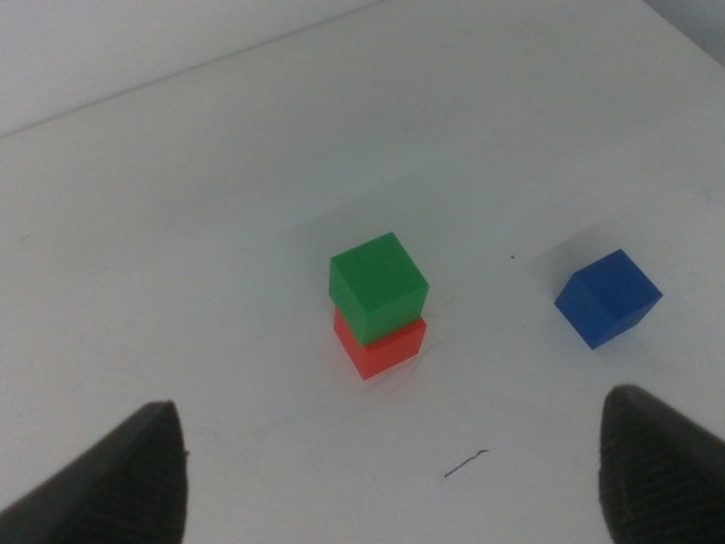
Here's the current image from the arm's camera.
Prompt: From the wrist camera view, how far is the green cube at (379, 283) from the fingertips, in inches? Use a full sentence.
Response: The separation between the fingertips and the green cube at (379, 283) measures 12.9 inches.

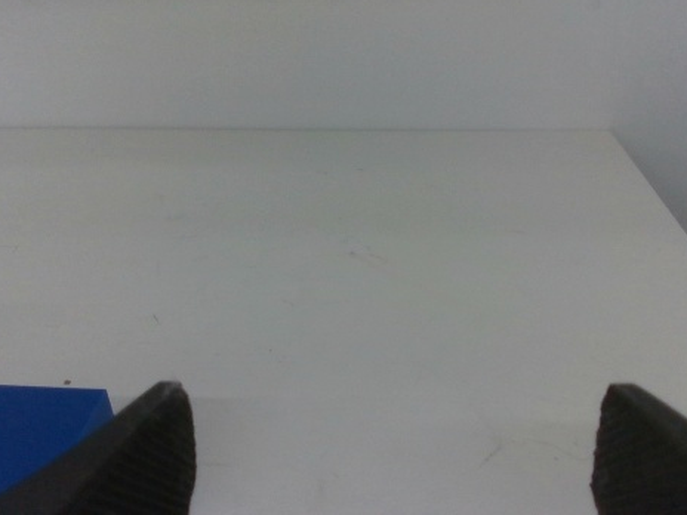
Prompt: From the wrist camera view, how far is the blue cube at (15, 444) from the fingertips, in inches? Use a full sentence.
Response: The separation between the fingertips and the blue cube at (15, 444) measures 7.1 inches.

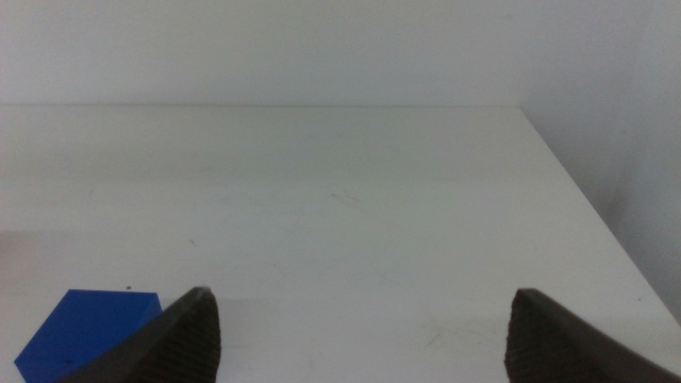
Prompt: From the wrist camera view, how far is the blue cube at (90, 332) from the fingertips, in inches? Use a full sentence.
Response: The separation between the fingertips and the blue cube at (90, 332) measures 7.1 inches.

